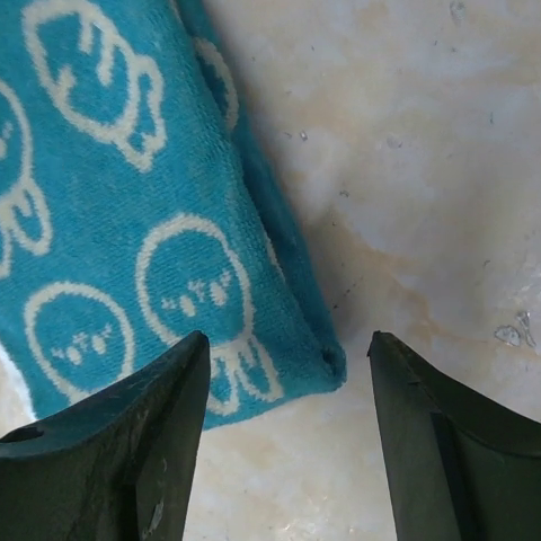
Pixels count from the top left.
**Question:** Sighting down the gripper, is the towel seen at (x=64, y=121) within 5.1 centimetres of that line?
**Answer:** nope

